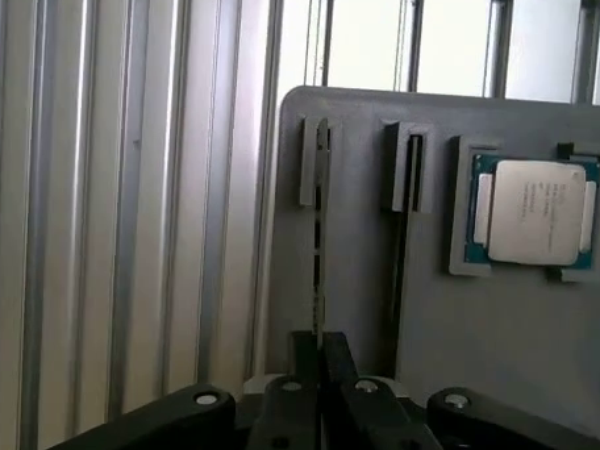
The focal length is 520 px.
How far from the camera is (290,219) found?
22.6 cm

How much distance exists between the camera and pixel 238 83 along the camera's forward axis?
22.4cm

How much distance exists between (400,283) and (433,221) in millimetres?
30

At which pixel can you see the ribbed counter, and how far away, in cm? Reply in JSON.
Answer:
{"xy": [51, 207], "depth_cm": 22.5}

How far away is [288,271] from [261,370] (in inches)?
1.87

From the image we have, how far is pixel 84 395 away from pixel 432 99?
0.665 ft

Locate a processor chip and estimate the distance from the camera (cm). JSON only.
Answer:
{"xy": [532, 212], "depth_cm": 21.4}

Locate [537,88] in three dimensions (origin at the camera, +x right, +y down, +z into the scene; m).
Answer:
(0.105, -0.060, 0.230)

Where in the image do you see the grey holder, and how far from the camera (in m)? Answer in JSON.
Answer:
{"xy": [511, 350], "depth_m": 0.233}

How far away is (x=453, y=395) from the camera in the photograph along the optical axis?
0.355ft

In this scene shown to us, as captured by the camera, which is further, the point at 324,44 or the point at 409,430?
the point at 324,44

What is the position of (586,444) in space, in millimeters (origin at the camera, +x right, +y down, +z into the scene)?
(48, 36, 90)

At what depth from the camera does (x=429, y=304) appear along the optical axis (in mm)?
229

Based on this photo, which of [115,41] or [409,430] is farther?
[115,41]

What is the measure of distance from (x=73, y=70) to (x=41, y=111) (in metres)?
0.023

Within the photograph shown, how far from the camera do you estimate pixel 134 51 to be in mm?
223

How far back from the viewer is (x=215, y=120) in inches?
8.97

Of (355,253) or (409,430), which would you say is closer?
(409,430)

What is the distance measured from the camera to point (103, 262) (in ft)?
0.751

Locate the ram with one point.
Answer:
(315, 270)

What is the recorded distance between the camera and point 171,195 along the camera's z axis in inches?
9.01
